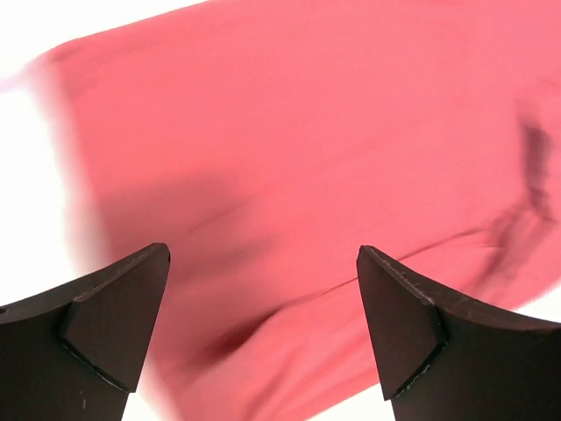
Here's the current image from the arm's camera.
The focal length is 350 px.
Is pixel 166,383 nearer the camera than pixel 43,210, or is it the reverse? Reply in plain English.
pixel 43,210
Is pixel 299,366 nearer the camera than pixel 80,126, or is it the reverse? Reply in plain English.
pixel 80,126
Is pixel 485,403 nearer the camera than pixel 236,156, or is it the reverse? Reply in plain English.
pixel 485,403
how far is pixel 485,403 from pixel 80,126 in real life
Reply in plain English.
That's roughly 24.0 centimeters.
